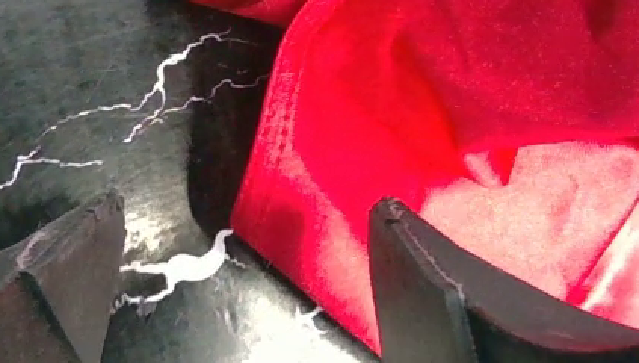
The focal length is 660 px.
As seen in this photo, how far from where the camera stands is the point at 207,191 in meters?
0.183

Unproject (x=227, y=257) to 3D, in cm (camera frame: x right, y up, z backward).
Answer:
(-2.6, -2.1, -18.4)

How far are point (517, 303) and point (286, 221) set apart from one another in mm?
90

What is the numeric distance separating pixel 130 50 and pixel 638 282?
7.71 inches

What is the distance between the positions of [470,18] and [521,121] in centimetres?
3.1

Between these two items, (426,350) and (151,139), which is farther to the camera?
(151,139)

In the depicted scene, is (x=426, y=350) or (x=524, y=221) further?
(x=524, y=221)

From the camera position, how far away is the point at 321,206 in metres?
0.171

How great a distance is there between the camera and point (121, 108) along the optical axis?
0.568ft

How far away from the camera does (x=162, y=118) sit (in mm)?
178

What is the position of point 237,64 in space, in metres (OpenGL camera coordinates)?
(-0.024, 0.035, -0.191)

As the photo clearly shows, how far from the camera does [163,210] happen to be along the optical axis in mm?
176

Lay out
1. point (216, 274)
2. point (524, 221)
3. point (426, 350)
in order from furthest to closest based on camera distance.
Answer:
point (524, 221), point (216, 274), point (426, 350)

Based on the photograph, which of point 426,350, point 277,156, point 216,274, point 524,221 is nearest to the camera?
point 426,350

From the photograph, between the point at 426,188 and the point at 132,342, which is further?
the point at 426,188

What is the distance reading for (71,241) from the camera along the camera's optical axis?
110 millimetres

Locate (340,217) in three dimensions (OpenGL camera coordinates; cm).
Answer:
(0.5, -0.9, -17.4)

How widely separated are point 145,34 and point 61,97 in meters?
0.030

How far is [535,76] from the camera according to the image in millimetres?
147

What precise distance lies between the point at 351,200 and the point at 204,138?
45mm

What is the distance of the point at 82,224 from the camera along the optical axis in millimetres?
119

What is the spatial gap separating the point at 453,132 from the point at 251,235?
6.2 cm

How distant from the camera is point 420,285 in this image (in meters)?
0.096
